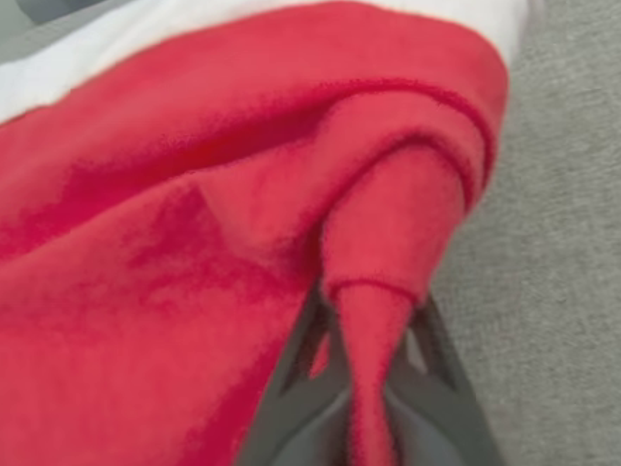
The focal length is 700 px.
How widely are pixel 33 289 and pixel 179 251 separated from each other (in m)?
0.030

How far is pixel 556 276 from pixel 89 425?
0.107 meters

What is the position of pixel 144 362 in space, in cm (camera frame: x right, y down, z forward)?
(-2.8, 2.2, 11.8)

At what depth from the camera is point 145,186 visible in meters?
0.123

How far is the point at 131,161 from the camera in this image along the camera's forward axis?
0.402ft

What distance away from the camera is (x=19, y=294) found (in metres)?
0.127

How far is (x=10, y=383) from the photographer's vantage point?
0.126 meters

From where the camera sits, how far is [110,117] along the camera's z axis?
12.8 centimetres

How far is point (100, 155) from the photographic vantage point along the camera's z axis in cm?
12.5

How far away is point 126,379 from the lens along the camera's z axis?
0.119 meters

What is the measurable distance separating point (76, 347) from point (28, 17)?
60.7 centimetres

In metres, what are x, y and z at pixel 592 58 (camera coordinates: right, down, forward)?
(0.080, -0.049, 0.192)

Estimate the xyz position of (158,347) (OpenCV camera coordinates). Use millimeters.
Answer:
(-25, 19, 118)

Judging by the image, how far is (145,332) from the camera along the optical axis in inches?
4.70

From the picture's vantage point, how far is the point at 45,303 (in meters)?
0.126
